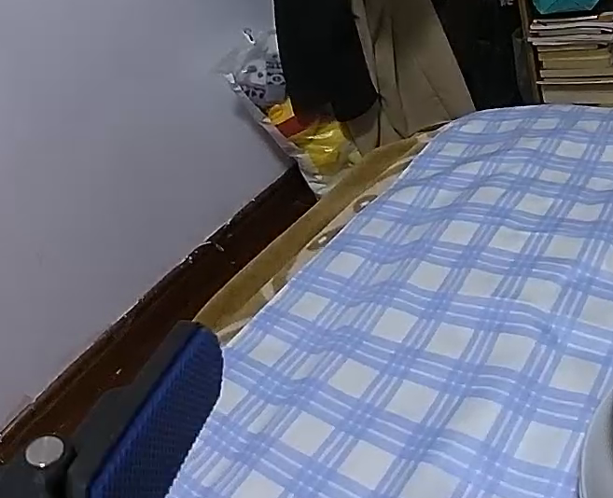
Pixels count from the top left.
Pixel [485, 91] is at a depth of 127 centimeters.
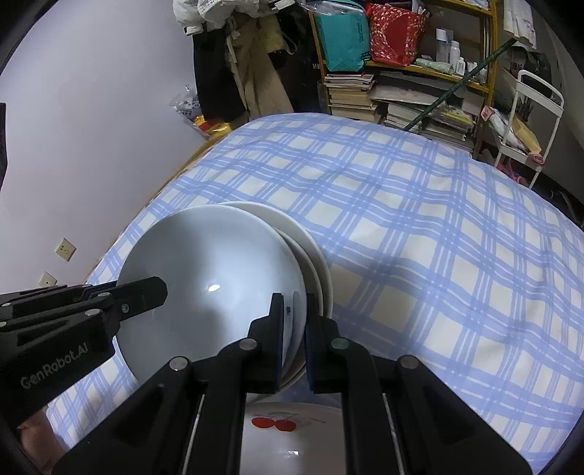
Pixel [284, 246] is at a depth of 11 centimeters.
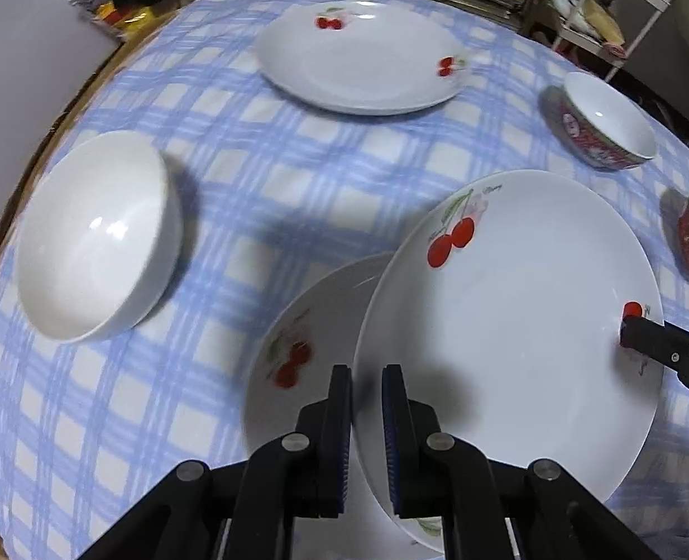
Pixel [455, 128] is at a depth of 24 centimeters.
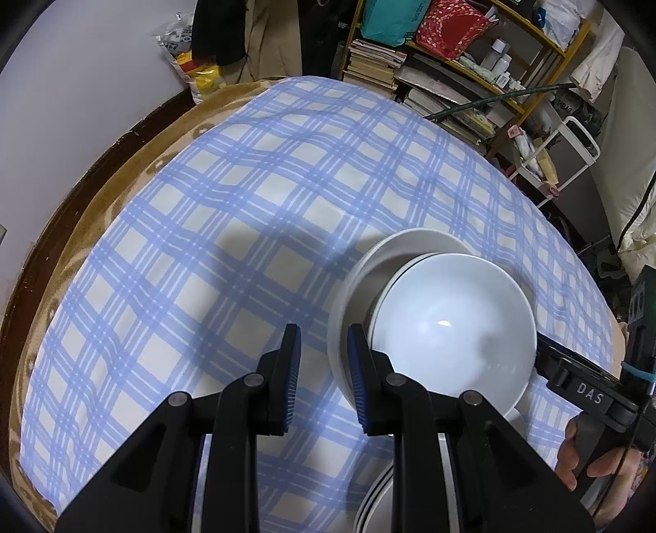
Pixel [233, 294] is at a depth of 18 centimeters.
